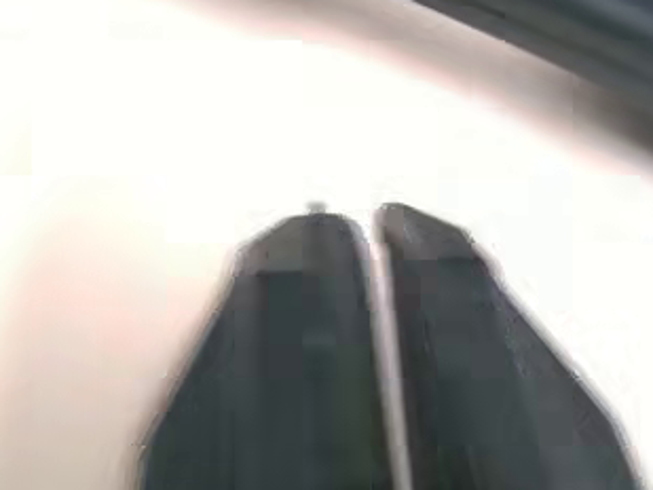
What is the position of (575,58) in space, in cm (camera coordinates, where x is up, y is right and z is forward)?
(3.3, 4.4, 14.3)

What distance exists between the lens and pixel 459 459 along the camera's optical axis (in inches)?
2.54

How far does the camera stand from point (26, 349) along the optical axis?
0.453 ft

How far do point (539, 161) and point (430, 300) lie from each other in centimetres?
8.6

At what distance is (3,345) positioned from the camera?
0.454 ft

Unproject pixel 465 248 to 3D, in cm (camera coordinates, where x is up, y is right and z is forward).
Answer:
(0.0, 1.4, 8.4)

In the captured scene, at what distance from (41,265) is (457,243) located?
3.17 inches

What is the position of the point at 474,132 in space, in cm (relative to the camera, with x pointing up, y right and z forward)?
(2.1, 2.7, 15.3)

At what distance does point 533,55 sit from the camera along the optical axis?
0.148 meters

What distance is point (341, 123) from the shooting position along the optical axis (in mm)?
152

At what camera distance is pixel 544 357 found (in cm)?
7.3

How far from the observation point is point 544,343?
0.247 ft

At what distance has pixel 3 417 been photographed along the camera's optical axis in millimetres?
136

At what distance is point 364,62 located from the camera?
15.6cm
